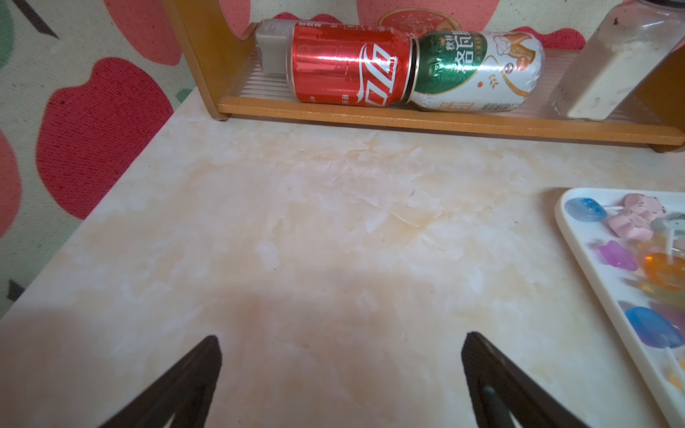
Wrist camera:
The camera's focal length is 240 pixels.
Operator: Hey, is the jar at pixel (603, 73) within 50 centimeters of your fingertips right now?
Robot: Yes.
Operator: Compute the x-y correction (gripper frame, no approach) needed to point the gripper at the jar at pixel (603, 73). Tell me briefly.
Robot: You'd move 23.7 centimeters right and 9.3 centimeters up.
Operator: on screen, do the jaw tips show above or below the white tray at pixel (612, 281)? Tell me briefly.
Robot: The jaw tips appear below the white tray at pixel (612, 281) in the shot.
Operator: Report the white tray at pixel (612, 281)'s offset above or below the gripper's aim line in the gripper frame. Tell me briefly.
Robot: You'd move 3.0 centimeters down.
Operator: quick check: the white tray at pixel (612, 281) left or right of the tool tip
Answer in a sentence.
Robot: Measured against the claw, the white tray at pixel (612, 281) lies right.
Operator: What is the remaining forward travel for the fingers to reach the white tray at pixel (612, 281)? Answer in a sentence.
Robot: Projected onto the approach axis, the distance from the fingertips to the white tray at pixel (612, 281) comes to 6.6 centimeters.
